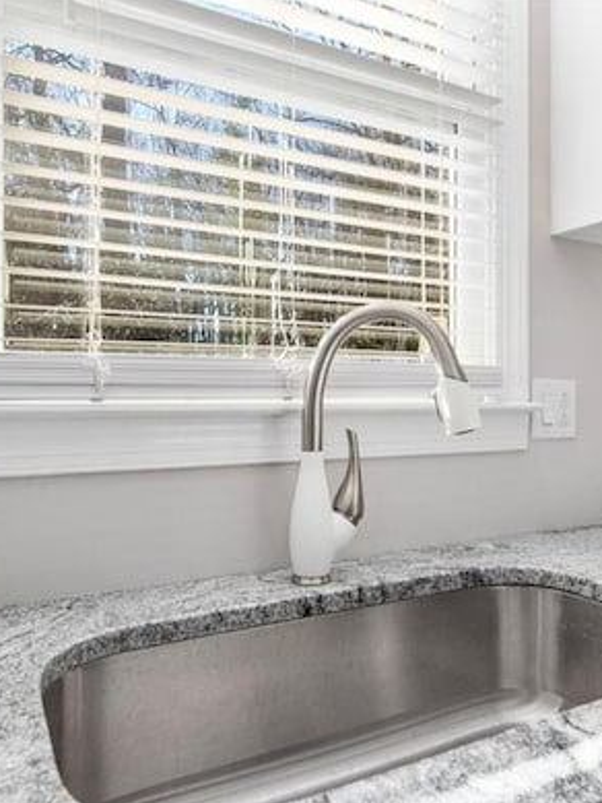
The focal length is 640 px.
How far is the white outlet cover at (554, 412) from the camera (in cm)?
127.1
